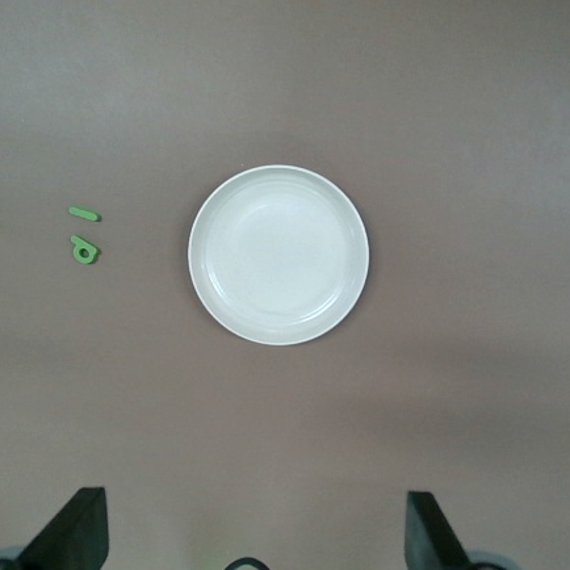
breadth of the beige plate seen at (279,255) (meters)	0.20
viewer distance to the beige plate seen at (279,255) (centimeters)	58
